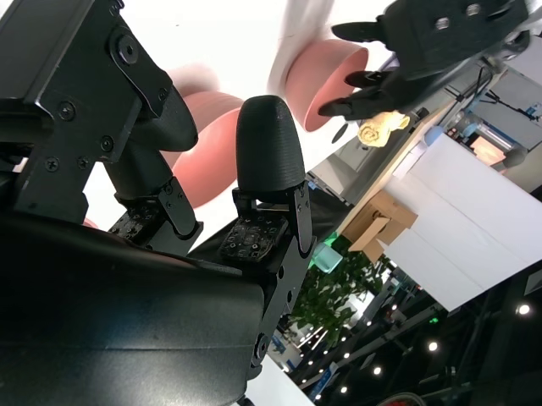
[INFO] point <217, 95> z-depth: 0.293 m
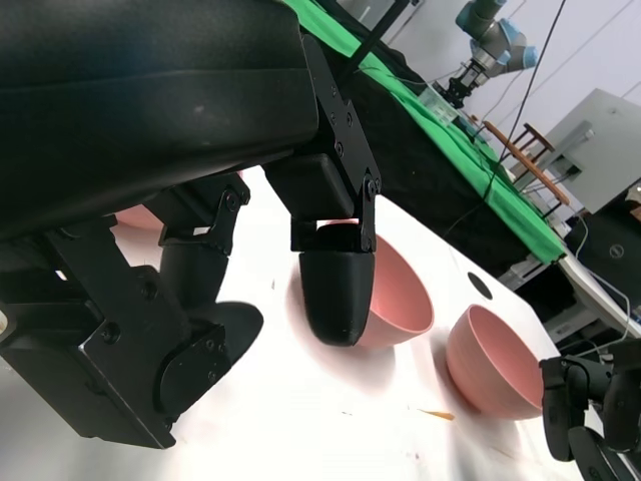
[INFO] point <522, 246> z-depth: 1.105 m
